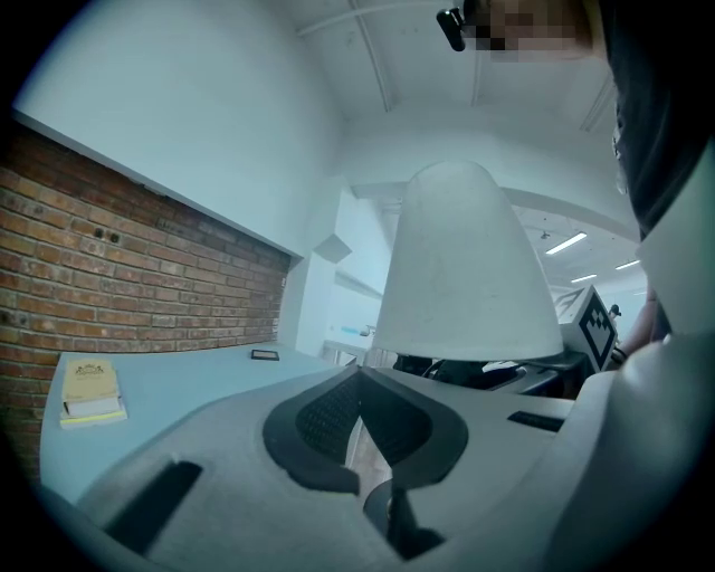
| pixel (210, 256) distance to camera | 69.2 cm |
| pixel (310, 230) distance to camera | 124.2 cm |
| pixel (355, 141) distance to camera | 143.5 cm |
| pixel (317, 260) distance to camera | 131.1 cm |
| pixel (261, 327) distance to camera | 105.6 cm |
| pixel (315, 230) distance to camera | 123.1 cm |
